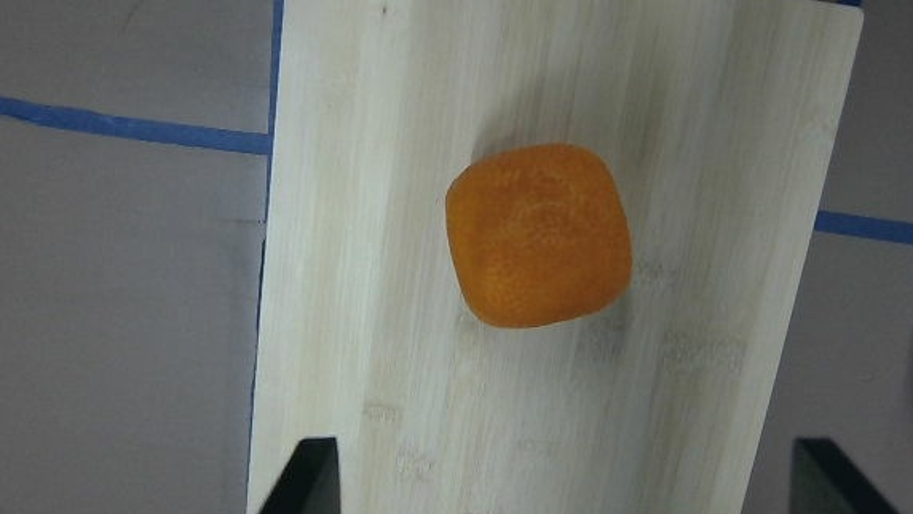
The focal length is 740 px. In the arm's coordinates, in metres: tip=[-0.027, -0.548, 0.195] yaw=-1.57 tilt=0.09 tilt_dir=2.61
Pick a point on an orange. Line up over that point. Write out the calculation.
Orange: at (538, 230)
Where the gripper would land: (553, 296)
Gap right in the picture ≈ -0.005 m
Gap up in the picture ≈ 0.024 m
Picture right, in the arm's axes = (cos(yaw), sin(yaw)) = (cos(-1.57), sin(-1.57)) = (0.001, -1.000)
Picture up, in the arm's axes = (-sin(yaw), cos(yaw)) = (1.000, 0.001)
Move = gap right * picture right + gap up * picture up = -0.005 * (0.001, -1.000) + 0.024 * (1.000, 0.001) = (0.024, 0.005) m
Goal = tip + move = (-0.027, -0.548) + (0.024, 0.005) = (-0.003, -0.543) m
Distance to move = sqrt(0.024^2 + 0.005^2) = 0.025 m
Lined up to begin with (within 0.02 m)? 0.025 >= 0.02, so no
